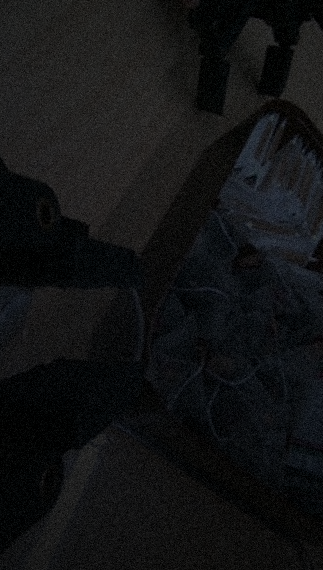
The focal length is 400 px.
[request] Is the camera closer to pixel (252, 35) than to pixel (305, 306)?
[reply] no
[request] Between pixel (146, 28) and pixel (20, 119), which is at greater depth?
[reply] pixel (146, 28)
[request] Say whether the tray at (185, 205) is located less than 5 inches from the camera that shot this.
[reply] no
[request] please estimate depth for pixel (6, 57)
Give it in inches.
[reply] 9.4
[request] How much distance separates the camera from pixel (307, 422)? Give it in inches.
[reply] 9.9
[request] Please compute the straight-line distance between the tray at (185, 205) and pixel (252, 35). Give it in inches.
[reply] 9.9
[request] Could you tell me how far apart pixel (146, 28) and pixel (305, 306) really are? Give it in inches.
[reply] 9.8
